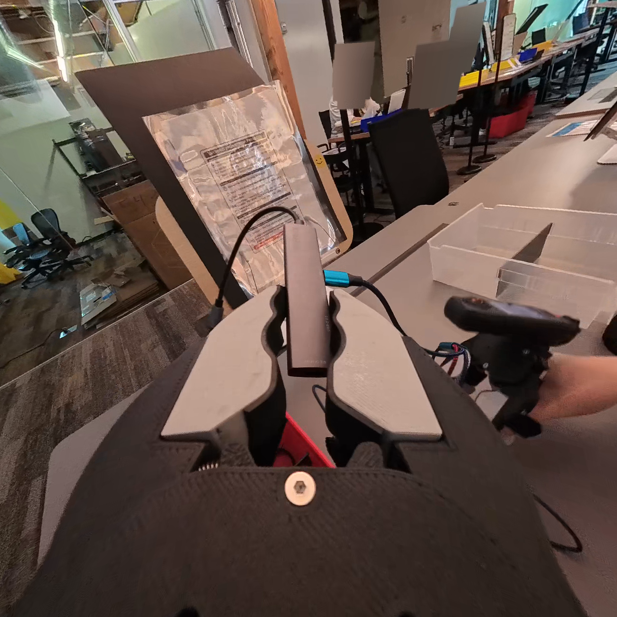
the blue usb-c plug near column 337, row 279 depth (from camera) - 5.7 inches
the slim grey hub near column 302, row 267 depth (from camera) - 5.6 inches
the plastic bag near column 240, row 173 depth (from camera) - 17.5 inches
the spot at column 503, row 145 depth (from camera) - 133.6 inches
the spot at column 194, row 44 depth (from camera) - 124.5 inches
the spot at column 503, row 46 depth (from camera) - 99.4 inches
